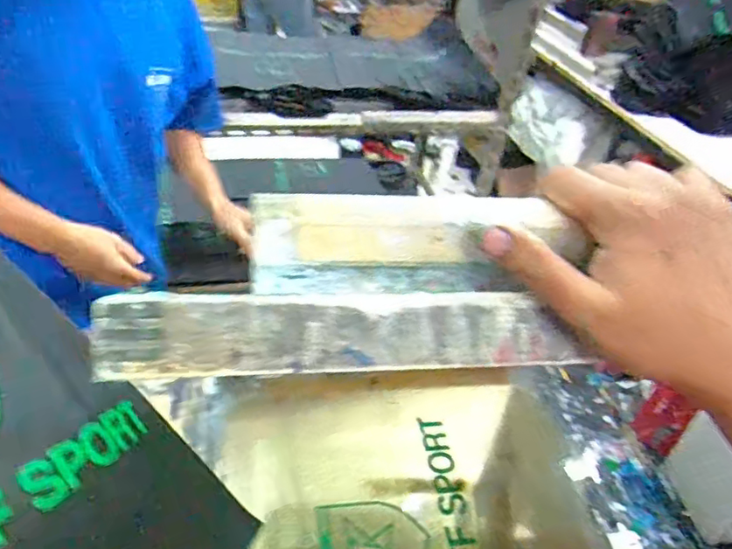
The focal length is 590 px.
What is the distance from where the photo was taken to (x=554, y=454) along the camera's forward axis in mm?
689

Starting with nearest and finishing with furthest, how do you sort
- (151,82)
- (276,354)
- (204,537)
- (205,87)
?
(276,354) < (204,537) < (151,82) < (205,87)

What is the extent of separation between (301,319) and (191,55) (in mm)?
822

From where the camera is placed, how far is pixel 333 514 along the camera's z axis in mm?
606

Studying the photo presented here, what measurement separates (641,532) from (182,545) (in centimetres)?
46.6

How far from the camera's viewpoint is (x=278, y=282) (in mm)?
304

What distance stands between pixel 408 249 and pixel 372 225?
2.4cm

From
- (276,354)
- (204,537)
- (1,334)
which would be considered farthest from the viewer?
(204,537)

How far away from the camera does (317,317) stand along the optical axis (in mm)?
280

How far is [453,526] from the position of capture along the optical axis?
0.61 m

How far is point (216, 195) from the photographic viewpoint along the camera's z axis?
107.5 centimetres

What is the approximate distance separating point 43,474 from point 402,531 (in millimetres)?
346

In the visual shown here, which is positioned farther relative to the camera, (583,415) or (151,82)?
(151,82)

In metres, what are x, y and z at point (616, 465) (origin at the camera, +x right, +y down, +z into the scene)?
(0.293, 0.223, 0.686)

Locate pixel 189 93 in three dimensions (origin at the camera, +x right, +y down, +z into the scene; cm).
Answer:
(-29.2, -29.9, 97.9)

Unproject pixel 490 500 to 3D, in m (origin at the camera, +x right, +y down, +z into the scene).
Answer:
(0.134, 0.245, 0.637)

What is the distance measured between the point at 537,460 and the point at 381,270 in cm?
46.5

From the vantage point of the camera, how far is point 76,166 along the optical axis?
0.85 m

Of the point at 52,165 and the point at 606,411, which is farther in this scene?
the point at 52,165

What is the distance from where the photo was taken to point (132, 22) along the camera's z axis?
860 millimetres

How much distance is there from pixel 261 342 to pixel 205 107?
844mm

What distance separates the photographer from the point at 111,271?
0.88 metres

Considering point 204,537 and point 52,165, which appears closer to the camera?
point 204,537
